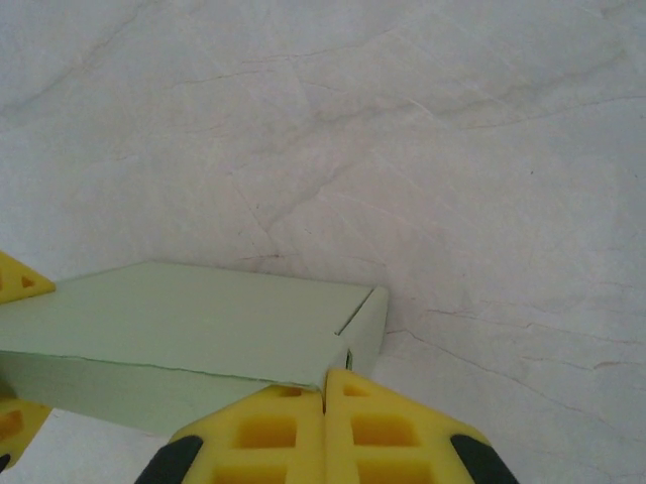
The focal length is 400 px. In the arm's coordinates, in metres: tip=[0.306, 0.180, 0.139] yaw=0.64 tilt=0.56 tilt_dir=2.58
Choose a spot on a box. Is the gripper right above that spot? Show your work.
Box: at (117, 352)
Going straight down, the gripper lands at: (371, 327)
Error right in the picture ≈ -0.057 m
Error up in the picture ≈ 0.007 m (as if seen from straight overhead; perspective puts the point's pixel below the landing spot)
Picture right, in the arm's axes = (cos(yaw), sin(yaw)) = (cos(0.64), sin(0.64)) = (0.802, 0.597)
Picture up, in the arm's axes = (-sin(yaw), cos(yaw)) = (-0.597, 0.802)
Move = error right × picture right + error up × picture up = -0.057 × (0.802, 0.597) + 0.007 × (-0.597, 0.802) = (-0.050, -0.028) m
Goal = tip + move = (0.306, 0.180) + (-0.050, -0.028) = (0.256, 0.152) m
Distance to move = √((-0.050)² + (-0.028)²) = 0.057 m
Lined up (within 0.02 m)? 0.057 ≥ 0.02, so no
